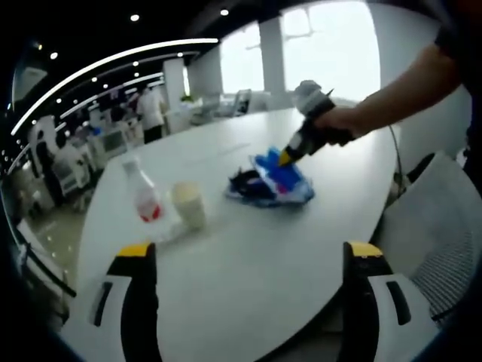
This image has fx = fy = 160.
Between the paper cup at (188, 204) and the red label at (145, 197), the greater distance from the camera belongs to the paper cup.
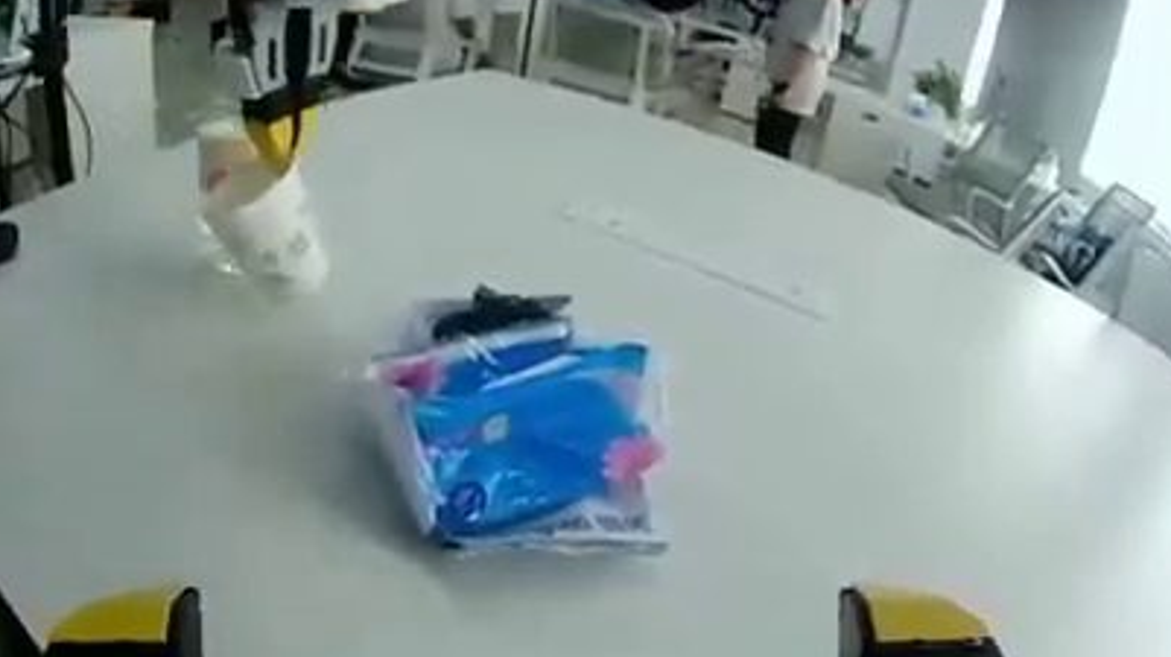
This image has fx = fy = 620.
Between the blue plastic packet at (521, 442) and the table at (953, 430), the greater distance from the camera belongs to the table.
